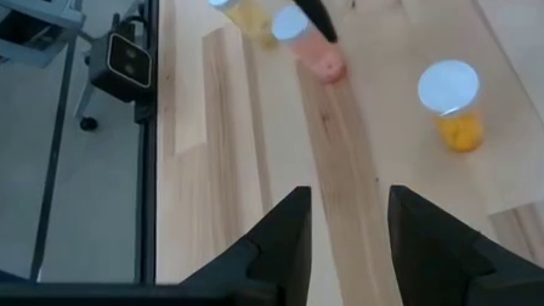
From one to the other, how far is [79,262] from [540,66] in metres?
1.650

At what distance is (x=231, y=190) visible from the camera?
294 millimetres

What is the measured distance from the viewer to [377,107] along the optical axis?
0.253m

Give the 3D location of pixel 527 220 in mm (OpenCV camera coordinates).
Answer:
(129, 34, 187)

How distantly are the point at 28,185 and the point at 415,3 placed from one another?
206.7 centimetres

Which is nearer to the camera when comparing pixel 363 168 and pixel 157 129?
pixel 363 168

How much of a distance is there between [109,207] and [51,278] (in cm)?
35.1

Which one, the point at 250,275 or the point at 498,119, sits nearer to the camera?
the point at 250,275

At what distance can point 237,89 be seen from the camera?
32.6cm

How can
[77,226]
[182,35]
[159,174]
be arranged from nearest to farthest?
[159,174] < [182,35] < [77,226]

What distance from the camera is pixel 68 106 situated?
6.527 feet

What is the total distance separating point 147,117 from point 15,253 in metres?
1.767

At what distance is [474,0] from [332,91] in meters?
0.111

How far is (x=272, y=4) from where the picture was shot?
0.340 metres

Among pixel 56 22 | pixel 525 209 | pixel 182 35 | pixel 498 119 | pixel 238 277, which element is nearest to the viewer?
pixel 238 277

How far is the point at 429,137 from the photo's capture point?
22.8cm

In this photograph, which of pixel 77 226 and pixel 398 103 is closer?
pixel 398 103

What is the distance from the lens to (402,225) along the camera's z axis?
8.5cm

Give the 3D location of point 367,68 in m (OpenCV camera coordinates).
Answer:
(0.067, -0.059, 0.267)

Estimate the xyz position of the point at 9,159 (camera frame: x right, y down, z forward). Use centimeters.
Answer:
(-131.3, 2.9, 210.0)

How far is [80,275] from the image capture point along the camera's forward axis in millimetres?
1512

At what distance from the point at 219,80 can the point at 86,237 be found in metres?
1.444

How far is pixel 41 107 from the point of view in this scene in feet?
6.965
